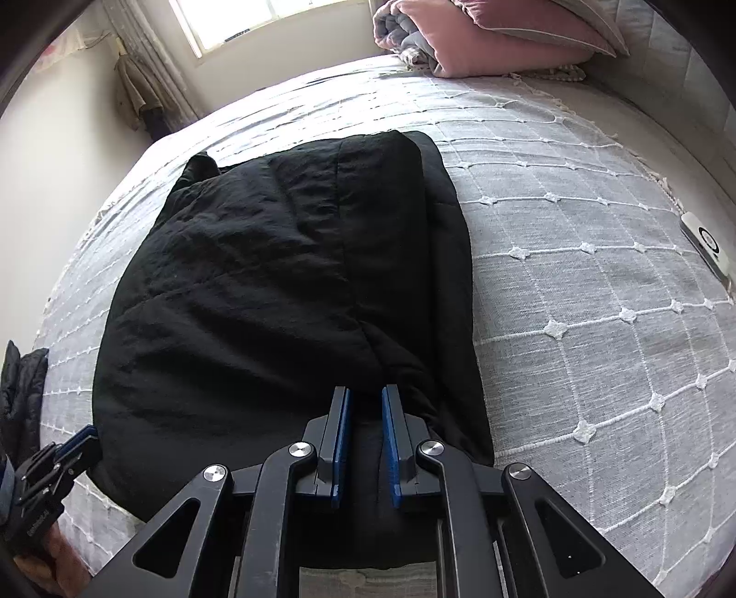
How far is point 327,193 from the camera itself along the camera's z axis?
15.6 centimetres

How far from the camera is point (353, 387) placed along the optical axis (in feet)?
0.403

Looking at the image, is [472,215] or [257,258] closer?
[257,258]

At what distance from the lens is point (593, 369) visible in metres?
0.136

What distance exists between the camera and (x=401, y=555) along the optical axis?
86mm

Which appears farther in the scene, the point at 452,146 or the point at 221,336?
the point at 452,146

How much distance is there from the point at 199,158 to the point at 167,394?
267 mm

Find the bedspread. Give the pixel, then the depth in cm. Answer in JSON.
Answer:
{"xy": [574, 299], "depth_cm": 16.1}

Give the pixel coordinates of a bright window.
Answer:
(258, 18)

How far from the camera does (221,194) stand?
0.584 ft

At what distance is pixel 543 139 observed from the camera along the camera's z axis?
0.269 m

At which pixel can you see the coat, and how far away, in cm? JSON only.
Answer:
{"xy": [275, 275], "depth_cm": 14.2}

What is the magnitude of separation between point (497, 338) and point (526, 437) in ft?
0.204

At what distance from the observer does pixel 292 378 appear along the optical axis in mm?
128

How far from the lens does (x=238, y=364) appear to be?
0.128m

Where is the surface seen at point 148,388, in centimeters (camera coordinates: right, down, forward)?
(-13.1, 3.8, 12.8)

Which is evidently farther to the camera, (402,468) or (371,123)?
(371,123)

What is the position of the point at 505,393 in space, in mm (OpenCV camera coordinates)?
(76, 39, 145)

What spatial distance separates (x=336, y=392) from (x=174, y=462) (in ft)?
0.328

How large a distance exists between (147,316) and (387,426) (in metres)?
0.162
